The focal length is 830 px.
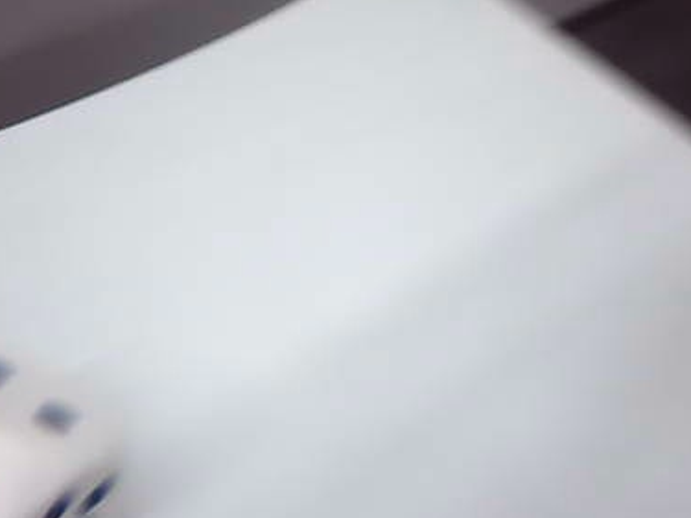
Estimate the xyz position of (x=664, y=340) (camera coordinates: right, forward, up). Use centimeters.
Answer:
(18.4, 48.5, -4.7)

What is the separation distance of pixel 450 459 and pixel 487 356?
0.221 ft

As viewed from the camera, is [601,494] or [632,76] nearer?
[601,494]

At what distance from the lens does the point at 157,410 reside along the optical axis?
408mm

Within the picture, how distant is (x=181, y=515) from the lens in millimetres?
378

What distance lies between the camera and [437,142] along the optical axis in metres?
0.561

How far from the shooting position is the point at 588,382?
45.9 cm

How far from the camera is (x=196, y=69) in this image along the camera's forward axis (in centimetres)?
56.4

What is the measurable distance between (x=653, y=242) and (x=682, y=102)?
3.967 ft

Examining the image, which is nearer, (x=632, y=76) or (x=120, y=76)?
(x=120, y=76)

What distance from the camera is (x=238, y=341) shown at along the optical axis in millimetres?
439

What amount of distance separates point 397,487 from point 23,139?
0.299 metres

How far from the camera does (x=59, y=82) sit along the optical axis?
0.952 m

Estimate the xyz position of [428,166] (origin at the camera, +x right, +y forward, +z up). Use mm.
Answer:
(54, 546, 60)

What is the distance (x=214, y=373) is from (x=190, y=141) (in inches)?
6.59

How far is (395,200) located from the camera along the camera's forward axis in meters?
0.522

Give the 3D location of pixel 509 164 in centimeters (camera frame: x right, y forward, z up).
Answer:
(11.0, 55.9, 6.3)

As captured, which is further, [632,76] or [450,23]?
[632,76]

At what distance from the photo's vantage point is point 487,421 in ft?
1.422

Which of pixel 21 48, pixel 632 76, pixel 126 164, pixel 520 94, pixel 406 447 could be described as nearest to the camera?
pixel 406 447

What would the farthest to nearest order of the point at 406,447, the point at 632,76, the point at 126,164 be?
the point at 632,76, the point at 126,164, the point at 406,447

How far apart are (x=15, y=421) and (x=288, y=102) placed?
322 millimetres

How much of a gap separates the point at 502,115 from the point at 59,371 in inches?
13.59
